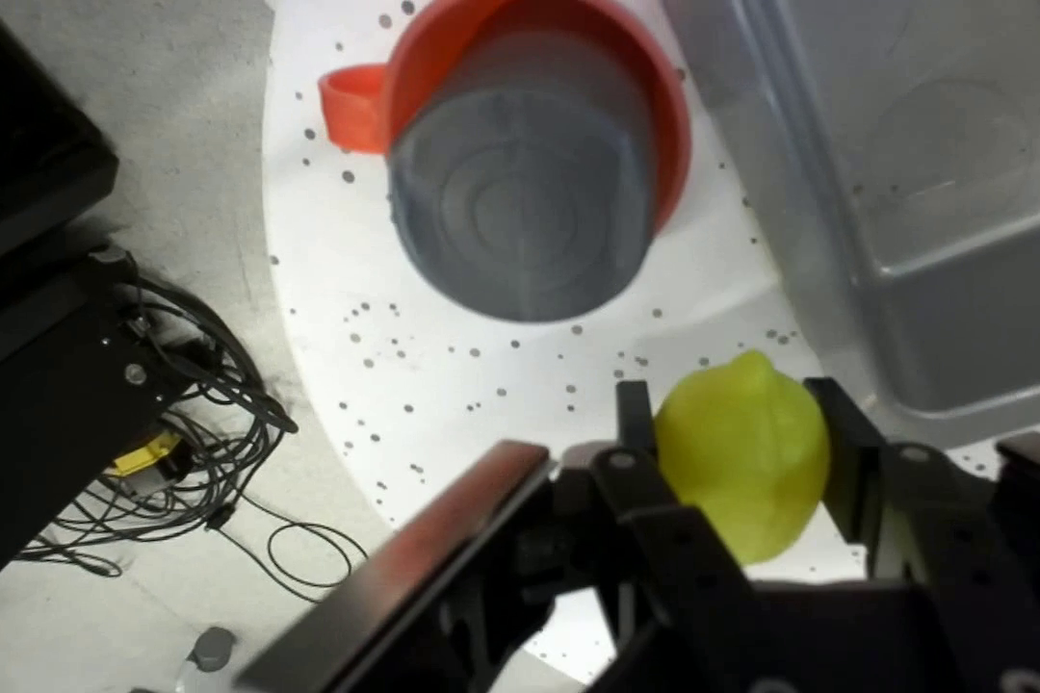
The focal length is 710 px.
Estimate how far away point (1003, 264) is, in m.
0.233
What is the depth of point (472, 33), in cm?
12.7
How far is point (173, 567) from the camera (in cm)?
123.2
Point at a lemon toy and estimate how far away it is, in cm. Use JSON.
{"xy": [741, 462], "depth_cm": 14.0}
